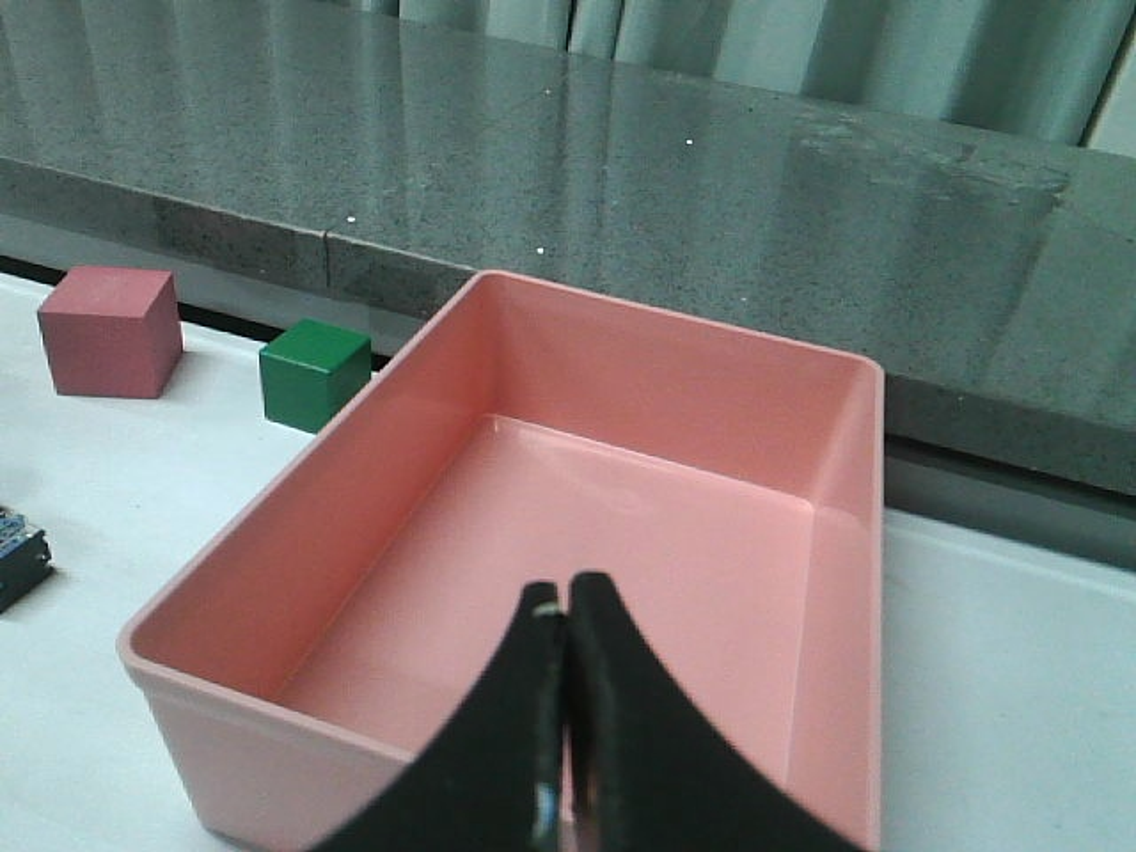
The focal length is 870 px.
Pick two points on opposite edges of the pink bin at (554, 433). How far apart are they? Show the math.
True span ≈ 26.4 cm
Edge pixels: (192, 562), (878, 557)
Apparent span = √((878 - 192)² + (562 - 557)²) = 686 px
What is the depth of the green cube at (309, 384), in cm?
54.5
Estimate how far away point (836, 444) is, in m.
0.500
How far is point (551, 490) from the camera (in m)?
0.511
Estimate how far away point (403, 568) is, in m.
0.443
